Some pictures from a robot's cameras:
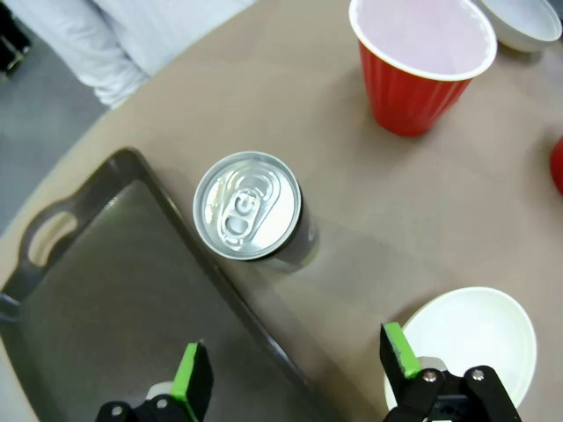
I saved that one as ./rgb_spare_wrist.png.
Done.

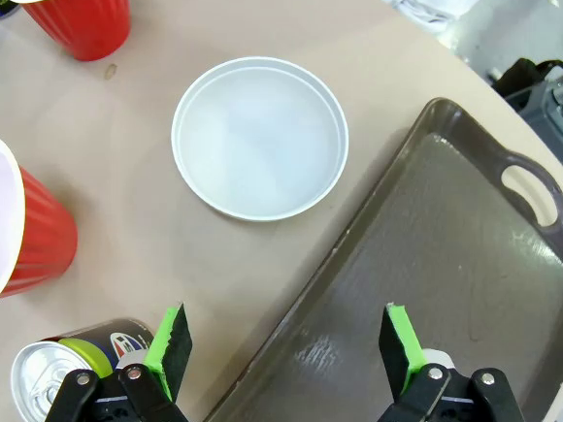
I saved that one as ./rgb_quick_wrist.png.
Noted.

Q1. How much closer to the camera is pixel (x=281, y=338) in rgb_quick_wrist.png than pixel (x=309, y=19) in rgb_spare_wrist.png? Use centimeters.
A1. 4.9

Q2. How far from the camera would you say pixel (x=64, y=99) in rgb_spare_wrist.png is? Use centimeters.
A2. 134.1

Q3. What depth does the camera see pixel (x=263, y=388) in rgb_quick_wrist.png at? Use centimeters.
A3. 23.1

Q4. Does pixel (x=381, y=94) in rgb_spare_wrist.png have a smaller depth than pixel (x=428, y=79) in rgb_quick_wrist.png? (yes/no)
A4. Yes.

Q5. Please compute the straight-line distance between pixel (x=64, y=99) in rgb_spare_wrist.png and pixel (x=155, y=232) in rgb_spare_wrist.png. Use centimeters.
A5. 161.3

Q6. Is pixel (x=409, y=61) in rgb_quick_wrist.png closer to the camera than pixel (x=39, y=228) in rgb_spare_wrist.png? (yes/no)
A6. No.

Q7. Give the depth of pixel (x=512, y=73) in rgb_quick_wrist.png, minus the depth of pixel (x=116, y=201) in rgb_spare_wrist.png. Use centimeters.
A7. 93.5

